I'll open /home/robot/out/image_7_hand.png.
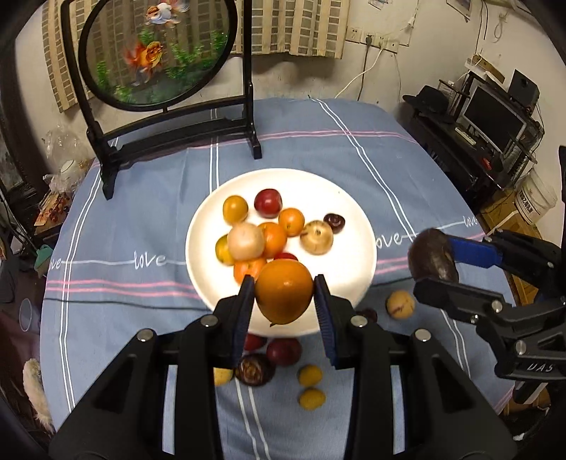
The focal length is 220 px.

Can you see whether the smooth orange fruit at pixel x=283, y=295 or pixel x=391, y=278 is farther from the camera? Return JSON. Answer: {"estimate": "pixel x=391, y=278"}
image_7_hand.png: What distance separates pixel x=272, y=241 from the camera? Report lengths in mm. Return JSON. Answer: {"estimate_mm": 264}
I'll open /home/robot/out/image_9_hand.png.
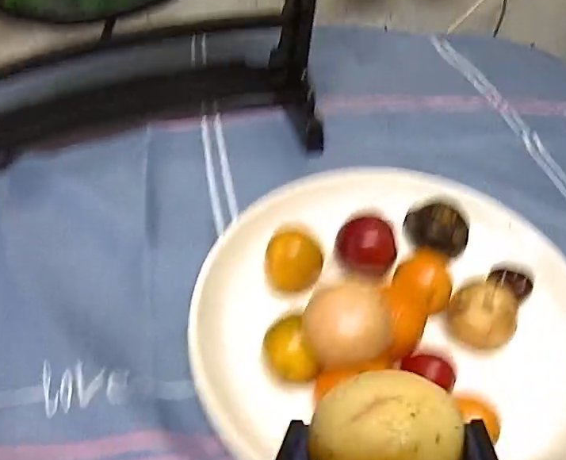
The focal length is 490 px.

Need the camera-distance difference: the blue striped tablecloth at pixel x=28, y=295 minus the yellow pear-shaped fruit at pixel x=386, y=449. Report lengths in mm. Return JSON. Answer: {"estimate_mm": 216}
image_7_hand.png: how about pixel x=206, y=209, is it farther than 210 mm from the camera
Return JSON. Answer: {"estimate": true}
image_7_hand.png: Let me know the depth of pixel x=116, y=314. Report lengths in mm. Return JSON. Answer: {"estimate_mm": 219}
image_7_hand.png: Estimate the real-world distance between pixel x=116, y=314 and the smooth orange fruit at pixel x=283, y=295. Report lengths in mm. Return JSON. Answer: {"estimate_mm": 274}
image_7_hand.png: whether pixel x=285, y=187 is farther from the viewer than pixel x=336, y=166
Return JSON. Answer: {"estimate": false}
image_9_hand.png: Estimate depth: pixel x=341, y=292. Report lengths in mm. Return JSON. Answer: {"estimate_mm": 230}
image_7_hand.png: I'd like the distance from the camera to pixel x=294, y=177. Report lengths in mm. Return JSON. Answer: {"estimate_mm": 348}
